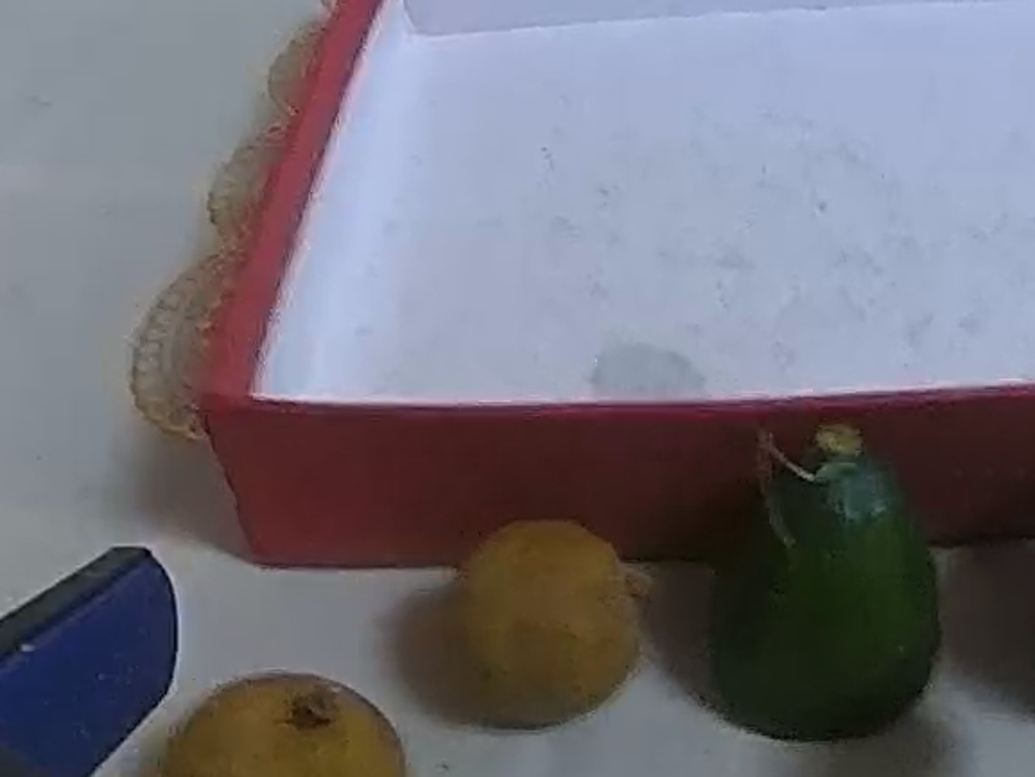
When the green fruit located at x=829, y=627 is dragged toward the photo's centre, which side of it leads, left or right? left
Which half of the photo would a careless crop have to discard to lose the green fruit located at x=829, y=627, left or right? right
